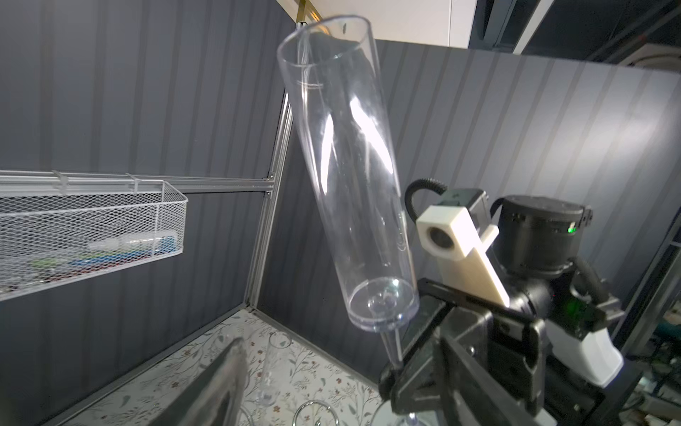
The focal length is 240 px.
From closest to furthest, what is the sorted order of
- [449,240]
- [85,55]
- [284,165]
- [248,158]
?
[449,240] < [85,55] < [248,158] < [284,165]

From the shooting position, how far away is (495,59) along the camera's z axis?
0.581m

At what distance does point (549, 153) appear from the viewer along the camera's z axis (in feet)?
1.851

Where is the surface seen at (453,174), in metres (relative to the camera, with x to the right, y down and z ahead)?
(0.306, -0.098, 0.647)

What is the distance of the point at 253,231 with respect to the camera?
87.7 centimetres

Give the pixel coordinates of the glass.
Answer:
(346, 185)

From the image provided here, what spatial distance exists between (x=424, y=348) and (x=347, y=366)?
792 mm

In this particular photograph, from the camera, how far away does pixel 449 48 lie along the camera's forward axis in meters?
0.616

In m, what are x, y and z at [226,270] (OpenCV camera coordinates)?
(-0.390, 0.182, 0.812)

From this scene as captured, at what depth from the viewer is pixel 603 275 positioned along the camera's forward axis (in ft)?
1.813

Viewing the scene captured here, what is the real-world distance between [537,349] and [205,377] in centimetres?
19.3

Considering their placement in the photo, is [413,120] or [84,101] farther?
[413,120]

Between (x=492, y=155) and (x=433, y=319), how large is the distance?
1.871 feet

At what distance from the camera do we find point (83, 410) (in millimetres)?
496

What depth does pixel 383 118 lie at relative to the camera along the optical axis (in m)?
0.115

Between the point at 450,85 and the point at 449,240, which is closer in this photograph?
the point at 449,240

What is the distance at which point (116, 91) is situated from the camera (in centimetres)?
41.7
